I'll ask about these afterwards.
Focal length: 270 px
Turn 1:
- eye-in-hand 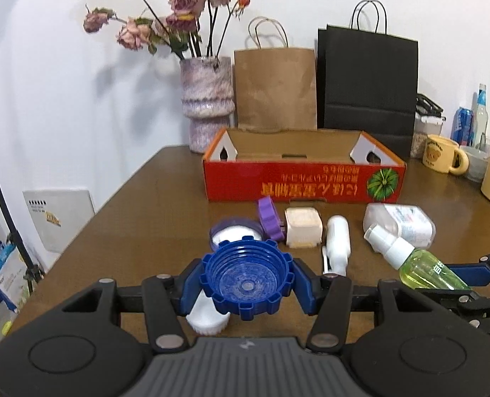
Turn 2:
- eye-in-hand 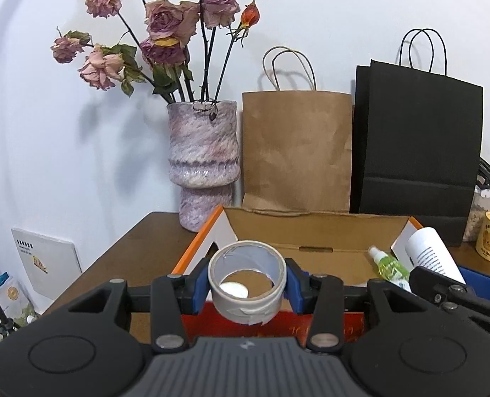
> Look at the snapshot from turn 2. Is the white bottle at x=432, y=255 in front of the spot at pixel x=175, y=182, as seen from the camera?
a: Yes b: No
a: Yes
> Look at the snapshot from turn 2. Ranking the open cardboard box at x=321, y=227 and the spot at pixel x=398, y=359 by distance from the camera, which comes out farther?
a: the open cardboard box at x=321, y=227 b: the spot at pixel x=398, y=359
a: the open cardboard box at x=321, y=227
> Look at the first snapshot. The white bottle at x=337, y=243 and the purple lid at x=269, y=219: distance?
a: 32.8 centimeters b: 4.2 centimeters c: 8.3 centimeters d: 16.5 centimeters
c: 8.3 centimeters
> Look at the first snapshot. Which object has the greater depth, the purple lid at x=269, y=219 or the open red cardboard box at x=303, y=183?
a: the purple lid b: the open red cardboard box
b: the open red cardboard box
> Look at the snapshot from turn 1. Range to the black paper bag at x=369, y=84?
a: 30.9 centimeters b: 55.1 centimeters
b: 55.1 centimeters
